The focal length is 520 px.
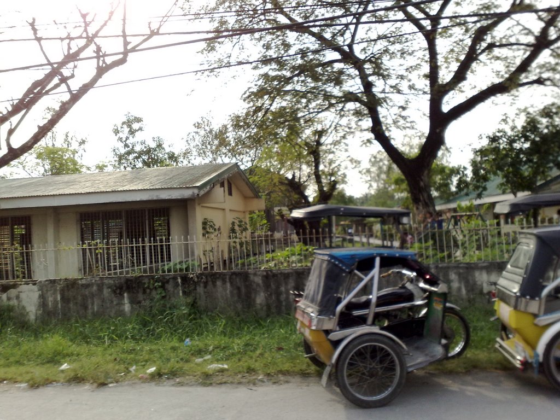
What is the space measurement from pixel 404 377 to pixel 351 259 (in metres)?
1.29

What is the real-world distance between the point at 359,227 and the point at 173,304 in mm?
3347

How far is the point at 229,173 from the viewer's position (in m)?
15.8

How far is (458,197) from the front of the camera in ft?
82.9

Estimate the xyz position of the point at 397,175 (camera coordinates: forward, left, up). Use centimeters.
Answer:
(2756, -618, 183)

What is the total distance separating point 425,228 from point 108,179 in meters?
9.95

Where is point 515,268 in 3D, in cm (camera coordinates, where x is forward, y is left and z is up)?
(582, -262, -65)

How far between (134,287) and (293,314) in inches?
110

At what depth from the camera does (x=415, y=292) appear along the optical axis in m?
6.26

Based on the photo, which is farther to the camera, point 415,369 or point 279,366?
point 279,366

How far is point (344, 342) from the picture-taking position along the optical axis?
5.27 meters

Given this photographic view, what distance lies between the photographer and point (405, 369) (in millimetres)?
5289

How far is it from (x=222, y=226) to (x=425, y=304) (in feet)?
38.0

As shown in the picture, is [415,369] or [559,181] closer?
[415,369]

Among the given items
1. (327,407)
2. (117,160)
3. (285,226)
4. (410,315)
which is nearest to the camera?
(327,407)

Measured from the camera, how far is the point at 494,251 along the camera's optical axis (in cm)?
872

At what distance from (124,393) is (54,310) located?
3.83 metres

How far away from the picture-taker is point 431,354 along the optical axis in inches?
222

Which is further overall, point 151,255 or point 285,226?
point 285,226

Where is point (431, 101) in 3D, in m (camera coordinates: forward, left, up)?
(11.28, -3.26, 2.33)

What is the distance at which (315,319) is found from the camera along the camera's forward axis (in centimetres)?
545

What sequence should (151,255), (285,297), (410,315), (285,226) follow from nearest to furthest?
(410,315), (285,297), (151,255), (285,226)

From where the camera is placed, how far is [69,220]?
14.8 meters
